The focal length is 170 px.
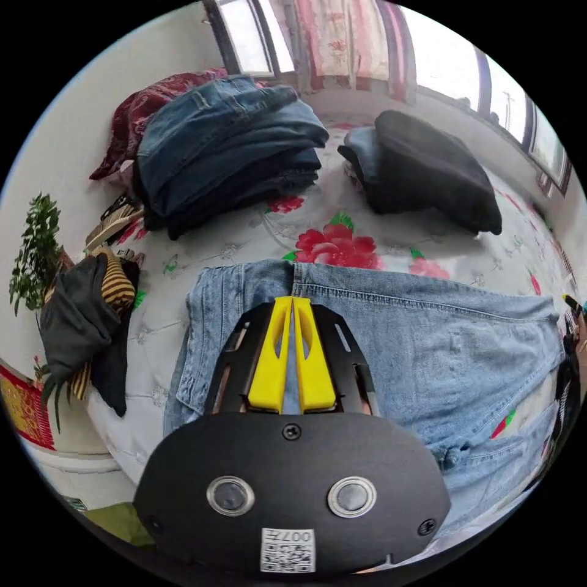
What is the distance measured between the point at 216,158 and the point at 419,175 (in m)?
0.37

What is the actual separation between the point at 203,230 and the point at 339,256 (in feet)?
1.06

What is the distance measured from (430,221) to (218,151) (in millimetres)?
463

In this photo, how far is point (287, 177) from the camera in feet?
1.21

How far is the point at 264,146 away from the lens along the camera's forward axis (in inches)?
9.26

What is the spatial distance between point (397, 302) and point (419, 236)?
18.2cm

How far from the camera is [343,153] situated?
31.8 cm

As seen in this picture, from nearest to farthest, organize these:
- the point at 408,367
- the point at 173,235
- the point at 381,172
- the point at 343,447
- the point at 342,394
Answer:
1. the point at 343,447
2. the point at 342,394
3. the point at 408,367
4. the point at 381,172
5. the point at 173,235

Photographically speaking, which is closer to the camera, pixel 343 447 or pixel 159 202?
pixel 343 447

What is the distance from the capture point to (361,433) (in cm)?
4.4

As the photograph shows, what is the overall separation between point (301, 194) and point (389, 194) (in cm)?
20.8

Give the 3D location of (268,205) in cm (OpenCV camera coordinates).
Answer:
(-6.8, -22.0, 37.6)

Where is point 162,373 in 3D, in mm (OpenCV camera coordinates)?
(-231, 131, 226)

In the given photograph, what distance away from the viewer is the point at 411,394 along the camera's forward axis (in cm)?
16.5

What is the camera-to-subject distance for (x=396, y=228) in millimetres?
301

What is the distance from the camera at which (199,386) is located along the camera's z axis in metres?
0.20

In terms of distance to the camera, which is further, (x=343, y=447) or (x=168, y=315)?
(x=168, y=315)

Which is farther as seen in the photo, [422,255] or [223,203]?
[223,203]

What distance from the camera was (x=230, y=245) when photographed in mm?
330

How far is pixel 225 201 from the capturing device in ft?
1.16

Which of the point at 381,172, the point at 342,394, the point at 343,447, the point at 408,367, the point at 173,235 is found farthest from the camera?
the point at 173,235

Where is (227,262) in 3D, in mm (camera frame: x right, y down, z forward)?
(-134, -69, 311)

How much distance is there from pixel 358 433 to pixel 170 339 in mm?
322
